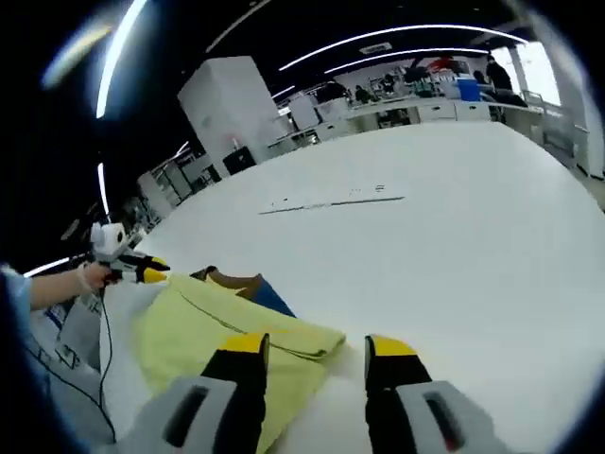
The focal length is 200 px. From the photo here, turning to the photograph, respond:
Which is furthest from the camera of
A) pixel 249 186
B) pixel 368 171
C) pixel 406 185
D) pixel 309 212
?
pixel 249 186

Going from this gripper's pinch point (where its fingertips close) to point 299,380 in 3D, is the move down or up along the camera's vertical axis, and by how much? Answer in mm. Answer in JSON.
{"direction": "down", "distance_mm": 50}

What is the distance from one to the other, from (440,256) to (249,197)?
54.4 centimetres

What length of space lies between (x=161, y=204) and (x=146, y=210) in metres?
0.471

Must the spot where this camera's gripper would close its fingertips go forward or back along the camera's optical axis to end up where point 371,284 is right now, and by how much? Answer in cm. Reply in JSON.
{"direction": "forward", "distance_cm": 5.2}

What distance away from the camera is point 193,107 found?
214.1 centimetres

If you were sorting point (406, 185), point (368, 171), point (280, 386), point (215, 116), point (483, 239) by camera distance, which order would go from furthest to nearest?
point (215, 116), point (368, 171), point (406, 185), point (483, 239), point (280, 386)

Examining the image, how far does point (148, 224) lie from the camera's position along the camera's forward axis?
159.91 inches

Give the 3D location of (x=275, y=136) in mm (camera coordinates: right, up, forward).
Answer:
(-454, 1277, 2153)

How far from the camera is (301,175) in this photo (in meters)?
0.538

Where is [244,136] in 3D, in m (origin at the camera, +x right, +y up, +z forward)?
(-0.871, 1.336, 2.173)

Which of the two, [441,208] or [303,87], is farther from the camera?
[303,87]

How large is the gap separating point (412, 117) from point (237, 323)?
4.398 metres

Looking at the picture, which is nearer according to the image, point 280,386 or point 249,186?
point 280,386

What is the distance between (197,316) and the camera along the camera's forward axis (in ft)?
0.722

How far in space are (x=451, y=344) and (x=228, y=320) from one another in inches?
8.43

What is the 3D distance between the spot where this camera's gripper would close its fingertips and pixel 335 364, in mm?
39

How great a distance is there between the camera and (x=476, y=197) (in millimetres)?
203

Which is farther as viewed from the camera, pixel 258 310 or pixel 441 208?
pixel 441 208

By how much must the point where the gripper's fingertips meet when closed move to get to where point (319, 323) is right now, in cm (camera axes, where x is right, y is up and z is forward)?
(-0.6, -1.7, 4.0)

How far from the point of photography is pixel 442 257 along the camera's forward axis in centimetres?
16.5

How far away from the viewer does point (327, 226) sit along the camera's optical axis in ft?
0.937

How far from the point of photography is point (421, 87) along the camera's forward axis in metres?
2.890

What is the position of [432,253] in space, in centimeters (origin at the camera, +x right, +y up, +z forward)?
(12.0, -1.2, 17.5)

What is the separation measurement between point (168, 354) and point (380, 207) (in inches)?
14.17

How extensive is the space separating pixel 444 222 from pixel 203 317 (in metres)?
0.318

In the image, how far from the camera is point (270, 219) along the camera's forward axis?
37.9 cm
